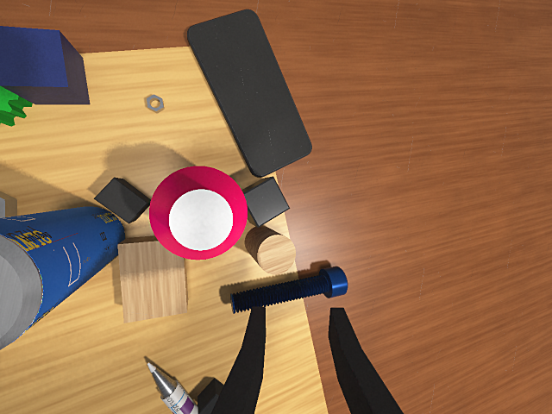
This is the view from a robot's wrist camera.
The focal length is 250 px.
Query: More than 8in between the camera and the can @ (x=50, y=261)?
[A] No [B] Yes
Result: A
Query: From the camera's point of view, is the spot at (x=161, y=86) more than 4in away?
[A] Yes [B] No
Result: A
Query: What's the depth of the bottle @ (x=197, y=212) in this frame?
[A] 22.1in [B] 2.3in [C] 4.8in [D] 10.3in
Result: C
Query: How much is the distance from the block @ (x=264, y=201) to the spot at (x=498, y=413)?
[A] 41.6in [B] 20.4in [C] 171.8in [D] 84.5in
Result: B
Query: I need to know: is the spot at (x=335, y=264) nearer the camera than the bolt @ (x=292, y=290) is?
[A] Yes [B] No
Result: B
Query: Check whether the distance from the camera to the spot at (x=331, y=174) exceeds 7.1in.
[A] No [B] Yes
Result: B
